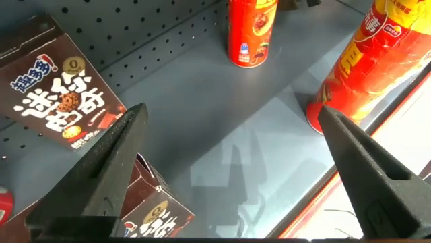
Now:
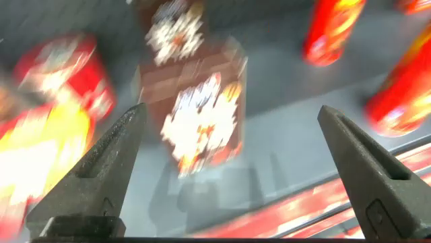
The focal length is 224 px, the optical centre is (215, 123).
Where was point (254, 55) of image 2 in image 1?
[175, 73]
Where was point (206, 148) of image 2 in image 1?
out of view
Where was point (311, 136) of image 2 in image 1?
[262, 167]
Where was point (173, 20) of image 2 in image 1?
[45, 83]
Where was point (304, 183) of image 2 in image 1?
[268, 230]
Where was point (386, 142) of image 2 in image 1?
hidden
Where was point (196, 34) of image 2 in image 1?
[89, 85]
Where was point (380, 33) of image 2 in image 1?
[298, 14]
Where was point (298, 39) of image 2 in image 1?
[219, 40]
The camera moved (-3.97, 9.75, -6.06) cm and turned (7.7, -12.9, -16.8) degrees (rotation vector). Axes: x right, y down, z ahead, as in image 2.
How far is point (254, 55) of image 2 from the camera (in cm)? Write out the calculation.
In image 1: (175, 73)
Lens distortion: small
Corrected for the turn = (175, 73) rotated by (-7.7, 12.9, 16.8) degrees = (237, 102)
Parallax in y = 102 - 55 = 47 px
Pixels from centre = 102 - 123 = -21 px
Depth = (focal length * move down - pixels from centre * move ahead) / parallax = (224 * 9.75 - (-21) * (-6.06)) / 47 = (2184 - 127.26) / 47 = 2056.74 / 47 = 43.8 cm
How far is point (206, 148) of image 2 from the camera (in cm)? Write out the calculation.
In image 1: out of view, so can't triangulate
Depth: about 25.8 cm
